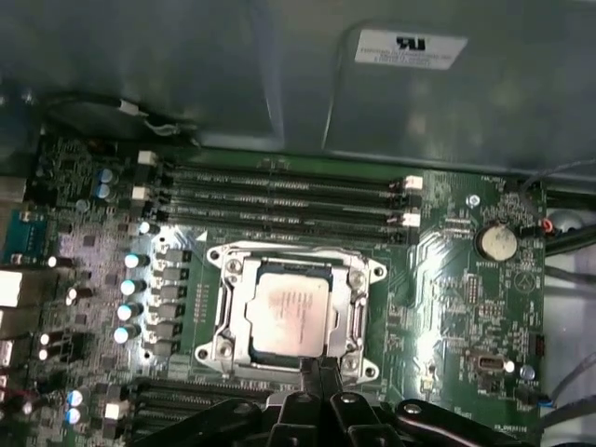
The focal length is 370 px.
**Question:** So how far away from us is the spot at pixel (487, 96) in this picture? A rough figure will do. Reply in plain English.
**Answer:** In this image, the depth of the spot at pixel (487, 96) is roughly 5 inches.

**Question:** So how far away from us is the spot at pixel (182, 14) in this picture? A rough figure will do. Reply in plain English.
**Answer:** In this image, the depth of the spot at pixel (182, 14) is roughly 4 inches.

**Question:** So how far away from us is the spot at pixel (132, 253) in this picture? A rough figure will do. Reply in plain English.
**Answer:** In this image, the depth of the spot at pixel (132, 253) is roughly 8 inches.

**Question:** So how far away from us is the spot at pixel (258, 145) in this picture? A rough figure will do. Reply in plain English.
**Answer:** In this image, the depth of the spot at pixel (258, 145) is roughly 8 inches.

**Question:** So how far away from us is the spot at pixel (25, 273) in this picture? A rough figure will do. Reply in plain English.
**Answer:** In this image, the depth of the spot at pixel (25, 273) is roughly 7 inches.

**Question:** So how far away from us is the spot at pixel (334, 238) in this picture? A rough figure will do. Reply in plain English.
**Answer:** In this image, the depth of the spot at pixel (334, 238) is roughly 8 inches.

